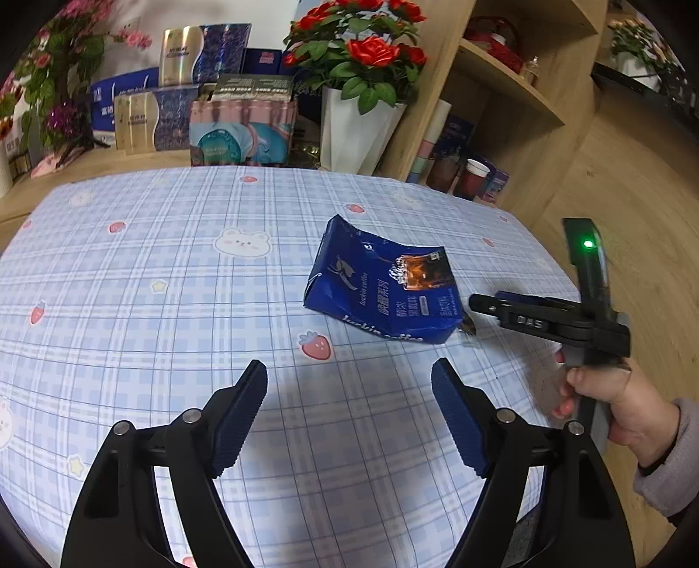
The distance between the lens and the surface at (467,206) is 574 mm.
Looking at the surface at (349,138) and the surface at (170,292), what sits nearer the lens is the surface at (170,292).
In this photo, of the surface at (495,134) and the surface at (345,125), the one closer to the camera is the surface at (345,125).
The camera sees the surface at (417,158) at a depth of 547 mm.
